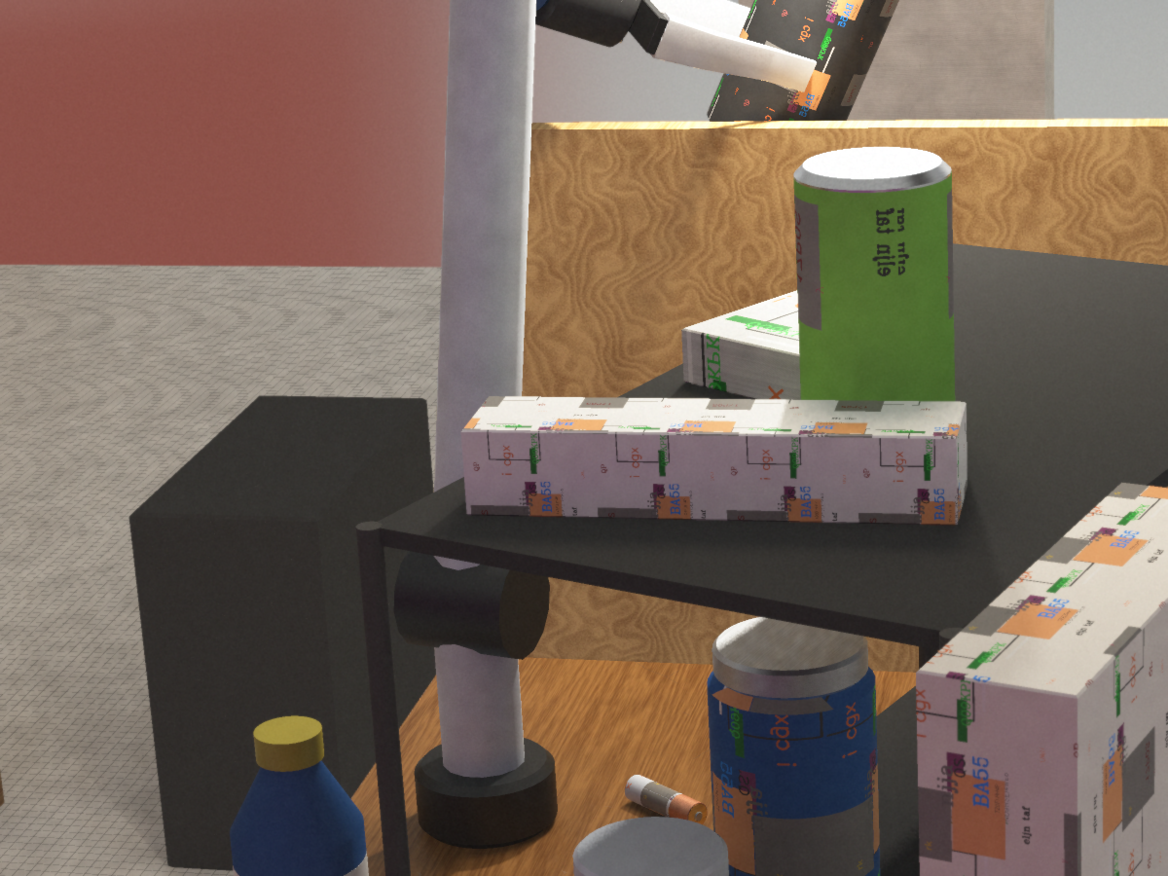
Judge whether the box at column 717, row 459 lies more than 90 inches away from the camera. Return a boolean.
false
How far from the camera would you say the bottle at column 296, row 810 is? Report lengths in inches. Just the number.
48.7
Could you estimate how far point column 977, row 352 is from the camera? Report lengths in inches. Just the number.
52.9
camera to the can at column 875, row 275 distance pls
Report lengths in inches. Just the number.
46.3
